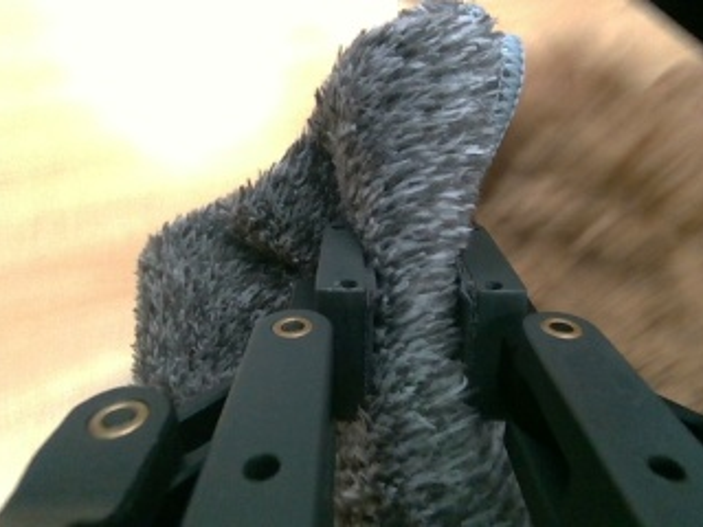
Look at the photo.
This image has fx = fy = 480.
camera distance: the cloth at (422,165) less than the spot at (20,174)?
yes
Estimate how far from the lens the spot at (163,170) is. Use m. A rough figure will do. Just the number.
0.25
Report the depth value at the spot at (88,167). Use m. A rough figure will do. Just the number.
0.24
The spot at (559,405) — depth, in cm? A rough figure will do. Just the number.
6
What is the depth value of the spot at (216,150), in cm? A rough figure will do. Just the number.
26
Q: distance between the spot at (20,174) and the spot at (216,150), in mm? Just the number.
91
